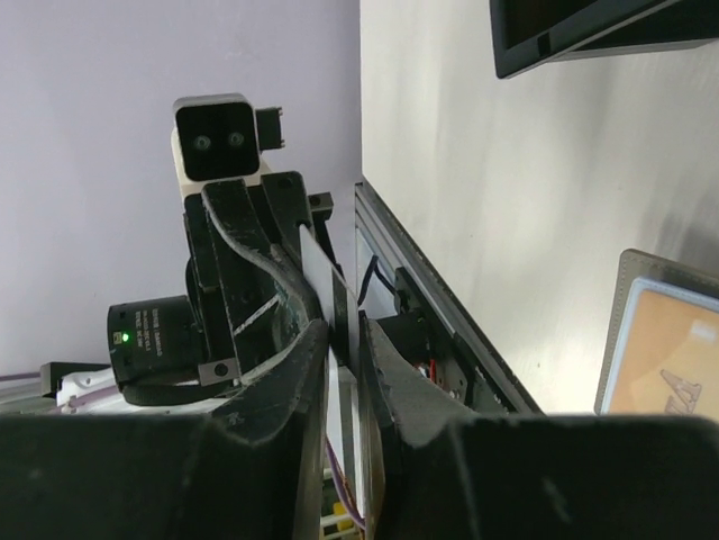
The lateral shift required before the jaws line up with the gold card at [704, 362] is 147 mm to the right.
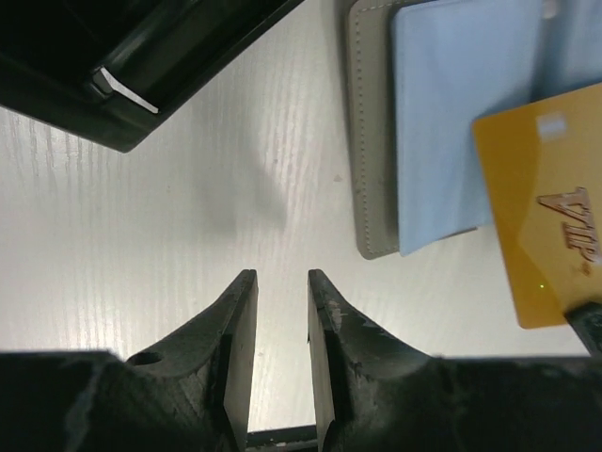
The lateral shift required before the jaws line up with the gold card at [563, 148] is 104 mm to the right.
